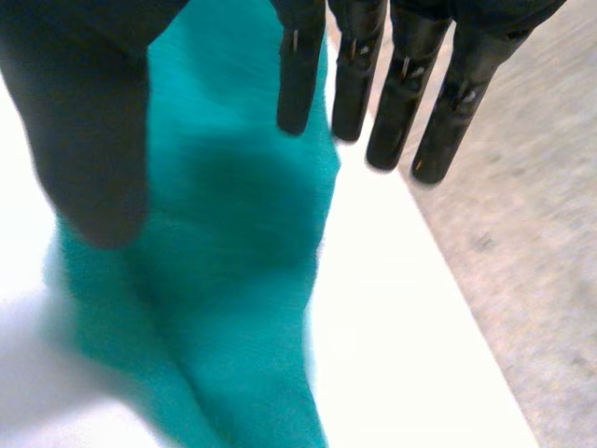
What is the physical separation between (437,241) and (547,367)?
241 mm

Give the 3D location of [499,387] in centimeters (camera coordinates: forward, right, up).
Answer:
(55.4, 31.1, -25.4)

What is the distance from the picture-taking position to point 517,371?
558 millimetres

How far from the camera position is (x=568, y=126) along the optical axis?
1.747 feet

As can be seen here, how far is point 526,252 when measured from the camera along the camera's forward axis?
558mm

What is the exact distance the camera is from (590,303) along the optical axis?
1.667 ft

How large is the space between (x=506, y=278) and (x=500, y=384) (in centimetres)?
16.2

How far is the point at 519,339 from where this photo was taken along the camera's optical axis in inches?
22.01

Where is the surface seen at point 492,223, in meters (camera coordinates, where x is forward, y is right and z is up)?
(0.589, 0.317, -0.004)

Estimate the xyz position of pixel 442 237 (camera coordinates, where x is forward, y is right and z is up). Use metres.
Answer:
(0.638, 0.256, -0.029)

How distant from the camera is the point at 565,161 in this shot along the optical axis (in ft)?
1.748

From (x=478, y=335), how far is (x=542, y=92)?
0.389 meters

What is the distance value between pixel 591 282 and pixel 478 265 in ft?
0.483

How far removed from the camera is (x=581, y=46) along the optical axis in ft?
1.733

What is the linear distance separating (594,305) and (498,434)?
8.75 inches

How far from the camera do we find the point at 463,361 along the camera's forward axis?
0.525 metres

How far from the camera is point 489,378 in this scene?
1.800ft

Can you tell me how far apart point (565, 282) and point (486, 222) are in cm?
13.6
